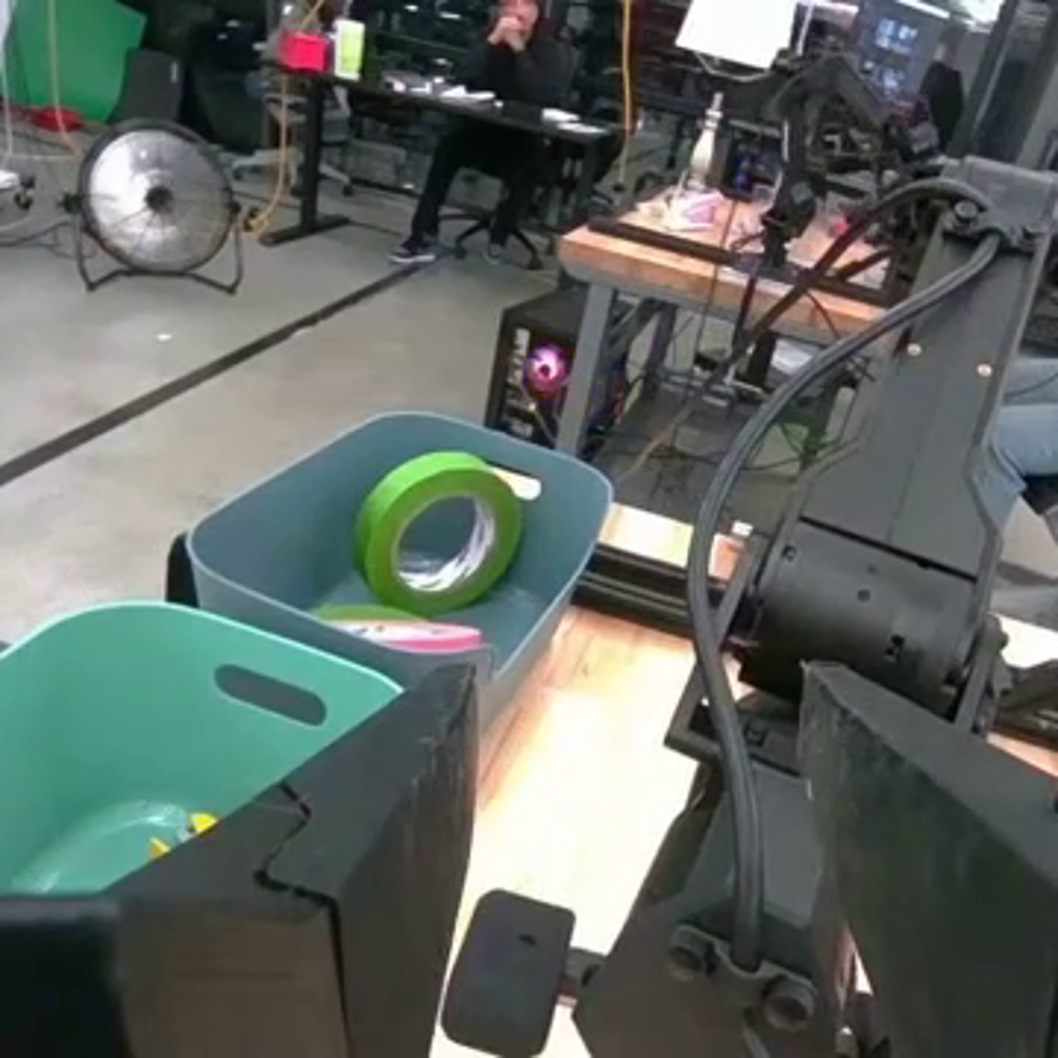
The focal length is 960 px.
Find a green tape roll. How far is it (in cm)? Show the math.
Pixel: (445, 474)
Edge pixels: (375, 595), (495, 475)
Span in the image = √((495 - 375)² + (595 - 475)²) = 170 px
Actual span ≈ 11.6 cm
Depth = focal length · actual span / span in the image = 960 · 11.6 / 170 = 65.5 cm
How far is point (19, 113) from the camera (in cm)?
474.4
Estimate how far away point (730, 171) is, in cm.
236.4
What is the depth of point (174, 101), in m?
4.951
